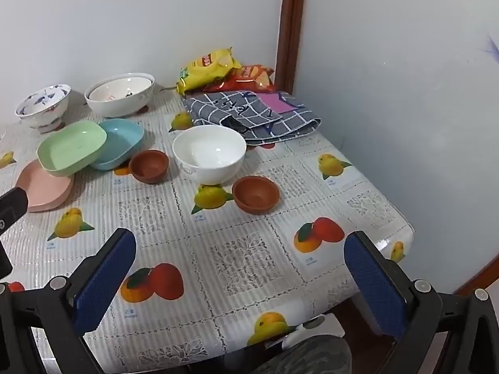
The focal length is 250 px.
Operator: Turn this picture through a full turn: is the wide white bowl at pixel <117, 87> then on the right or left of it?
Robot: Left.
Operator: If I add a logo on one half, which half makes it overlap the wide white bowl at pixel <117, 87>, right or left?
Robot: Left.
